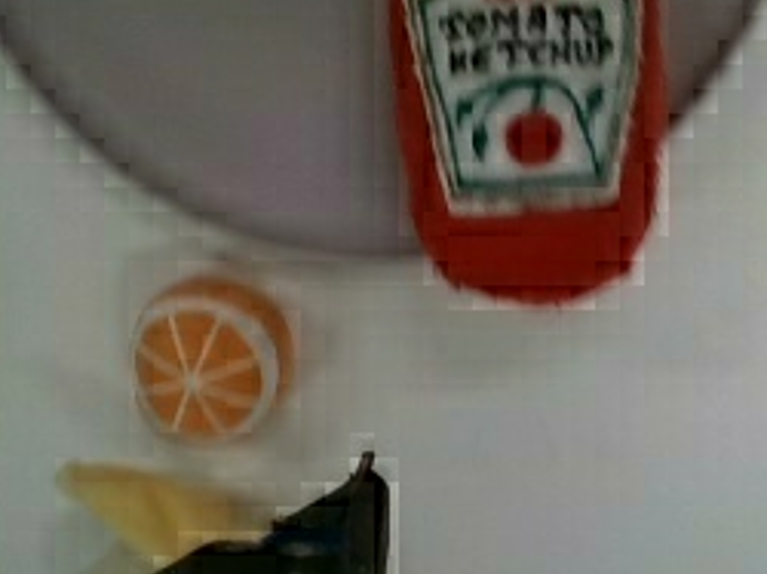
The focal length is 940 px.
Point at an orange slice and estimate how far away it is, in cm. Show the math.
Location: (213, 342)
Edge pixels: (136, 359), (292, 359)
Apparent span = 292 - 136 = 156 px
True span ≈ 4.5 cm
Depth = focal length × true span / apparent span = 940 × 4.5 / 156 = 27.1 cm
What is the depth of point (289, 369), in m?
0.284
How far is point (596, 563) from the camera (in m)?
0.274
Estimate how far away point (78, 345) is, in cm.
28.6
